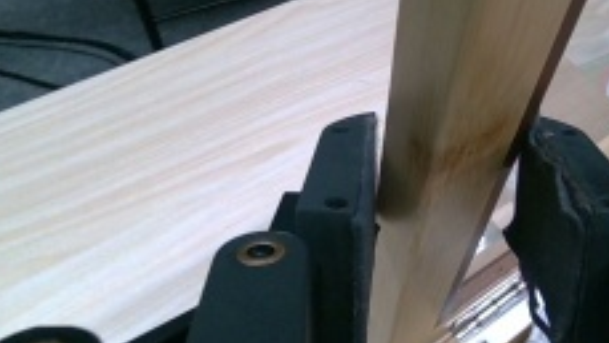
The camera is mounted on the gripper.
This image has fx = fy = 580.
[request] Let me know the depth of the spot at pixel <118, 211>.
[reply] Around 0.32 m.
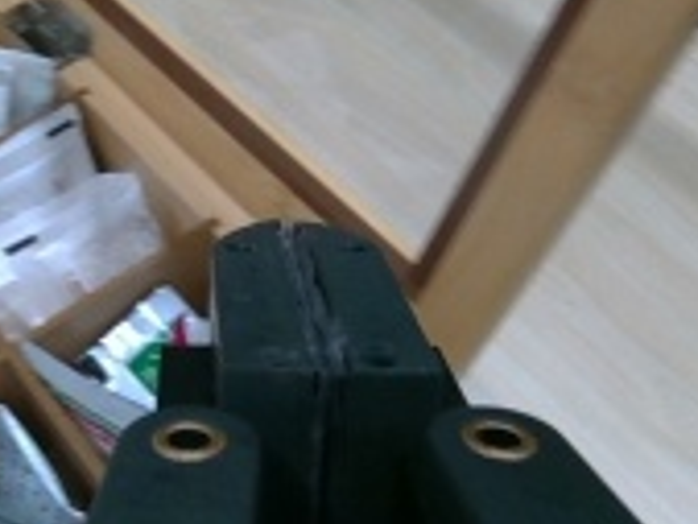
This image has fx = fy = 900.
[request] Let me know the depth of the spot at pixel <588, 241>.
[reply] Around 0.37 m.
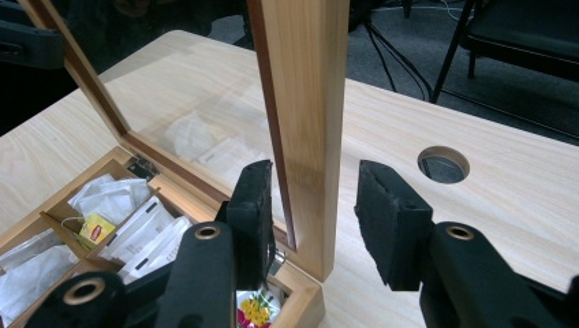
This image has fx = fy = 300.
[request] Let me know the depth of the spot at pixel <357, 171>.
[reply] Around 0.32 m.
